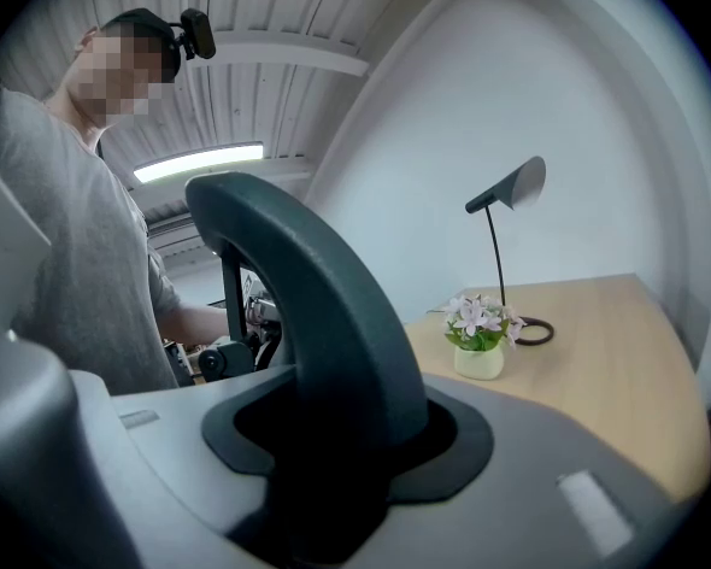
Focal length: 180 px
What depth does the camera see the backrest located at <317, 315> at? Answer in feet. 0.2
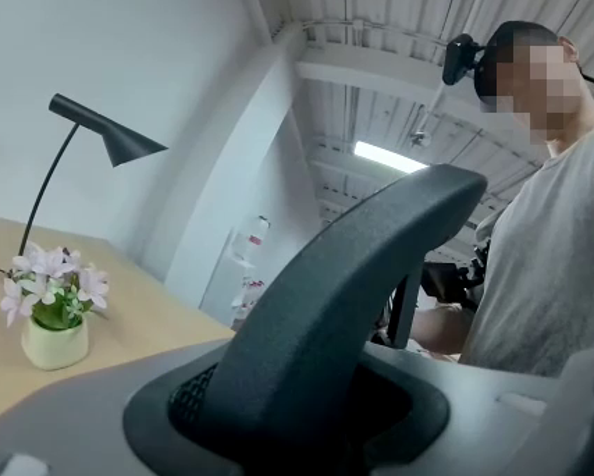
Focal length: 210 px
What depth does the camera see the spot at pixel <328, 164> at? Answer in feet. 11.0
